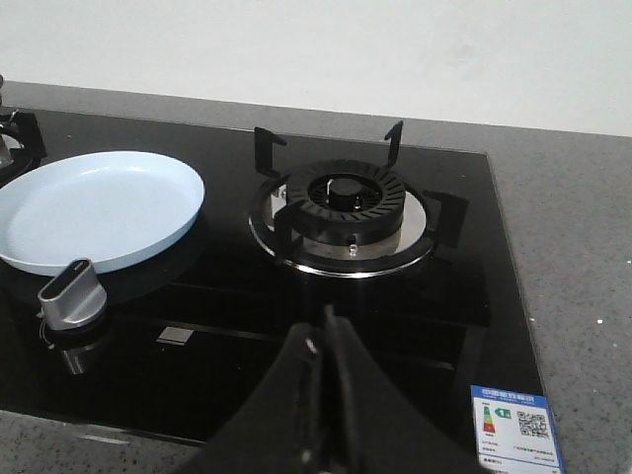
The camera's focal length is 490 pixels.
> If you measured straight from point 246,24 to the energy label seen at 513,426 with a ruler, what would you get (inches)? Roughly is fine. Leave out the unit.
22
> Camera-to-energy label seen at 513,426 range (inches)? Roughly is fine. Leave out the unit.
11
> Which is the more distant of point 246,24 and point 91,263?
point 246,24
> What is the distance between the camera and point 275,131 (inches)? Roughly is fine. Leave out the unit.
25
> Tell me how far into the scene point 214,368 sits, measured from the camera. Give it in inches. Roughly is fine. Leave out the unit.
13
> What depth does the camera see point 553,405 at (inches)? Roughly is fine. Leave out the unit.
12
